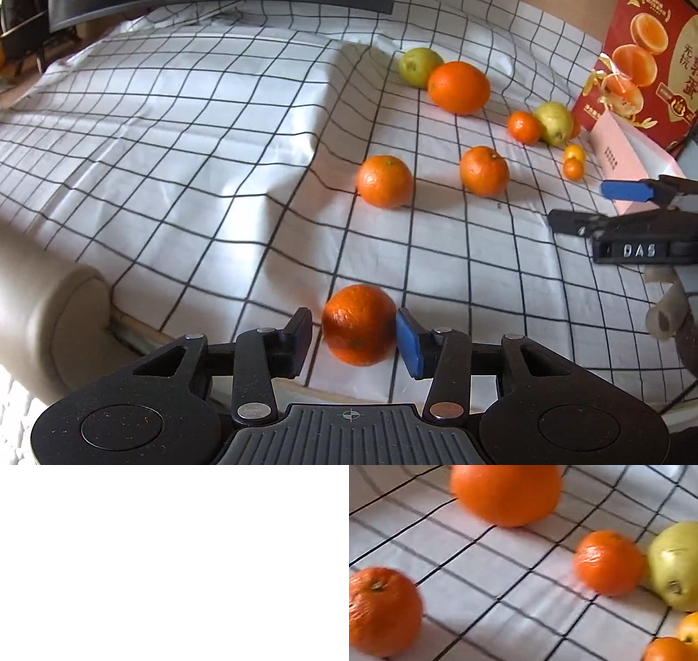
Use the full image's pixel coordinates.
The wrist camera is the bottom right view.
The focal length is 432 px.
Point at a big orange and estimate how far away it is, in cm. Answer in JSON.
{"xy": [505, 479], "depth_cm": 29.3}
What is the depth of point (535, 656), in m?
0.24
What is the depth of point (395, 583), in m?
0.22
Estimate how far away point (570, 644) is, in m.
0.26
